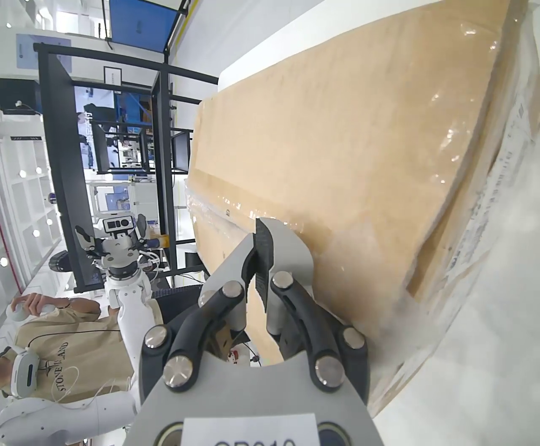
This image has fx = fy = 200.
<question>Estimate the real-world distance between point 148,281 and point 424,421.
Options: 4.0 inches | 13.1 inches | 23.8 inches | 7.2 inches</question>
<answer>23.8 inches</answer>
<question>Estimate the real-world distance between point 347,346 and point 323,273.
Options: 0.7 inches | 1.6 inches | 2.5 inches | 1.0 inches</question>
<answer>1.6 inches</answer>
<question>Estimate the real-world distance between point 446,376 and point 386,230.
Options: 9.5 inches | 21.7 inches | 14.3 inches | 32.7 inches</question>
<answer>9.5 inches</answer>
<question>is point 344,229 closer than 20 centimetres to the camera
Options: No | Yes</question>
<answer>Yes</answer>
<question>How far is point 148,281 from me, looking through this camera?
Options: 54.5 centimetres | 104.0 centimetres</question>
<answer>54.5 centimetres</answer>
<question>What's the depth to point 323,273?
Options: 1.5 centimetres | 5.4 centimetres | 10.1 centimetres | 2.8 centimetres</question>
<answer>10.1 centimetres</answer>
